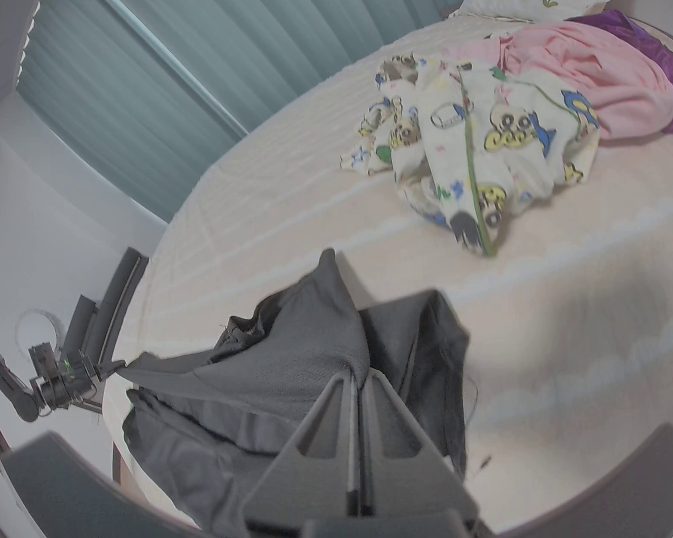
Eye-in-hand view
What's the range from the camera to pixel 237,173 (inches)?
25.5 in

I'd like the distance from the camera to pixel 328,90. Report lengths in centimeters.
62.5 cm

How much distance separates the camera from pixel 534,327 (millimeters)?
98 mm

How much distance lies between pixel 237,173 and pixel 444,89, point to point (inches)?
26.4 in

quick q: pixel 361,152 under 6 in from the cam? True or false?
False

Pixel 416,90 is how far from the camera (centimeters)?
15.9 cm

